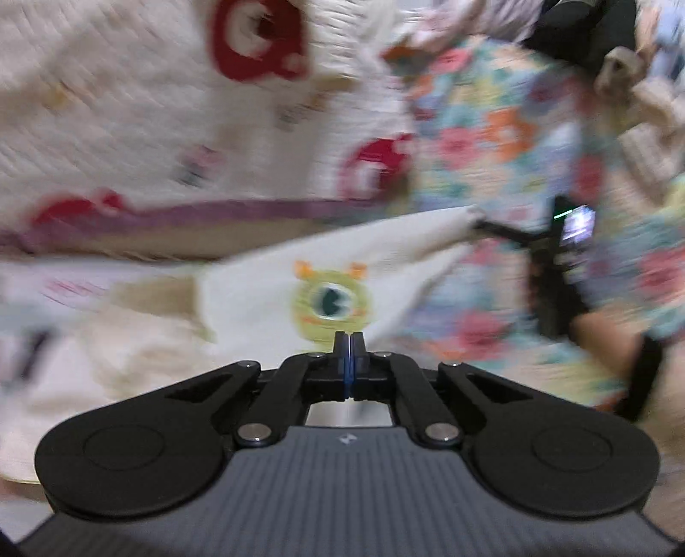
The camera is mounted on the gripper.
Prompt: From where this photo was taken, how far away is the point at <385, 85>?
Response: roughly 0.706 m

Prompt: Camera distance of the point at <308, 151>?
Response: roughly 0.649 m

Prompt: Estimate depth: the point at <409, 49>.
Response: roughly 1.030 m

Prompt: How much extra depth does the point at <270, 220> have over the point at <288, 417>?
Response: roughly 0.609 m

Prompt: Tell me if the point at <549, 241> is farther away than the point at <156, 465>. Yes or no?
Response: yes

